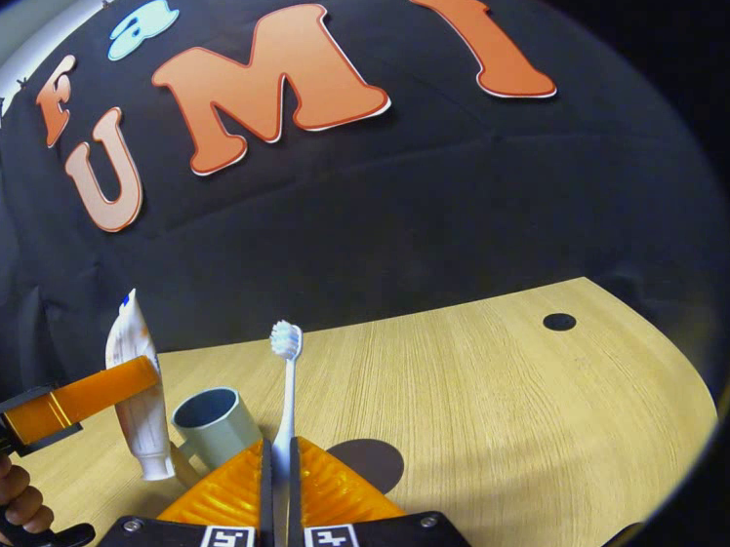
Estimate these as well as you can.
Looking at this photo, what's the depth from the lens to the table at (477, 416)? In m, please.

about 0.296m

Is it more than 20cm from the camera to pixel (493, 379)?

yes

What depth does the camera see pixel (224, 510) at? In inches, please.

about 2.5in

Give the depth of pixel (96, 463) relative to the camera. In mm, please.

about 249mm

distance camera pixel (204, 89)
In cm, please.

about 41.0cm

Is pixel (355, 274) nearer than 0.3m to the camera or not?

no

